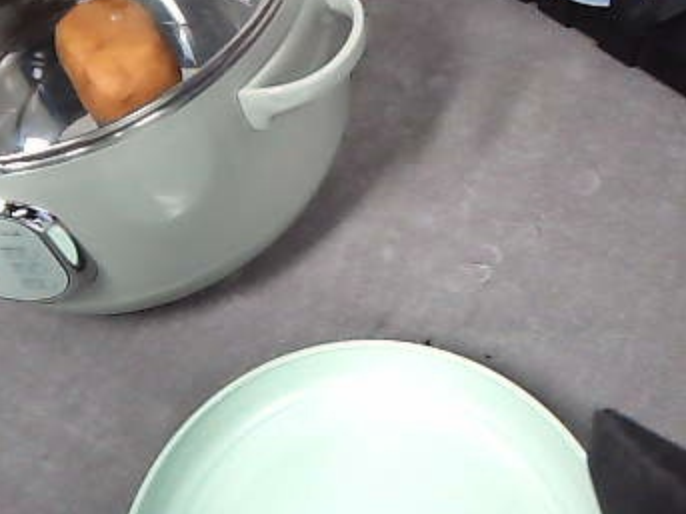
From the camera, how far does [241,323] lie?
45.5cm

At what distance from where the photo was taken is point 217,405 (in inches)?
15.79

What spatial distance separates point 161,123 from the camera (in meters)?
0.358

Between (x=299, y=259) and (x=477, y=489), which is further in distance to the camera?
(x=299, y=259)

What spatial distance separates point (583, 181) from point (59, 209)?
10.15 inches

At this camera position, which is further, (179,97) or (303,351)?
(303,351)

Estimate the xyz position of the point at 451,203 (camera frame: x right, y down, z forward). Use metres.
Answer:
(0.055, -0.028, 0.473)

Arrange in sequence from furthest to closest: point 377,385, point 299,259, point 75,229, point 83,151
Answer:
point 299,259 > point 377,385 > point 75,229 > point 83,151

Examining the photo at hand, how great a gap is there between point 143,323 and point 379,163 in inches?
6.04

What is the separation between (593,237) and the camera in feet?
1.469

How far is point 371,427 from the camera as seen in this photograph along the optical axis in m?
0.404

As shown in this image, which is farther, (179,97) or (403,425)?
(403,425)

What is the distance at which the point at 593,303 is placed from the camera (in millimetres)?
429

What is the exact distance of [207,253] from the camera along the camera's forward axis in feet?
1.368

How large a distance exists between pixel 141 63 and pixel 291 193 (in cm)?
10.0

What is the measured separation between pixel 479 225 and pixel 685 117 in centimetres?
11.9

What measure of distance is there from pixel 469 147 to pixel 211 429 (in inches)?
8.09

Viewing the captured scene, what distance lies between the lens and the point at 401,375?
1.329ft

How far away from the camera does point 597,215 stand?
454 mm

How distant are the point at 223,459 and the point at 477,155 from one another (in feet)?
0.684

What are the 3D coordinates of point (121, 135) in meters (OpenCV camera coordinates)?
(-0.088, -0.049, 0.353)

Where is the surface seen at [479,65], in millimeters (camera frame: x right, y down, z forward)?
(77, -110, 522)

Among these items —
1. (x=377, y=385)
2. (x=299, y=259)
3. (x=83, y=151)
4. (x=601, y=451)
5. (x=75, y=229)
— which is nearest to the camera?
(x=601, y=451)
